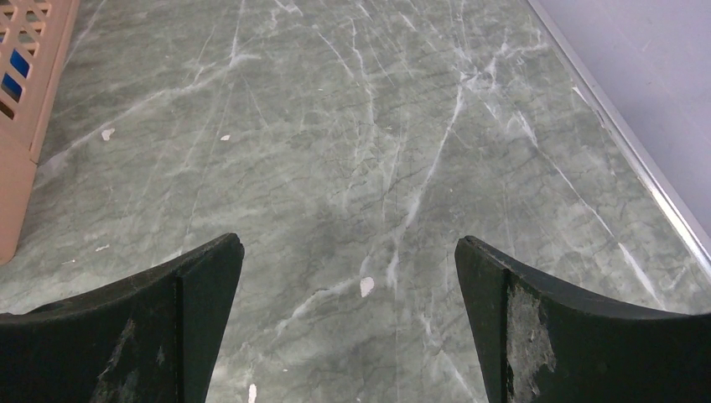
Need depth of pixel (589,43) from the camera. Somewhere near 0.335 metres.
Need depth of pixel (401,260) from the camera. Somewhere near 0.206 metres.
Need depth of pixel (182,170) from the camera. Somewhere near 0.226 metres.
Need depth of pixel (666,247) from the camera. Somewhere near 0.220 metres.
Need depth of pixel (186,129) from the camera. Somewhere near 0.241 metres.
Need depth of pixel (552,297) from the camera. Somewhere near 0.081 metres.
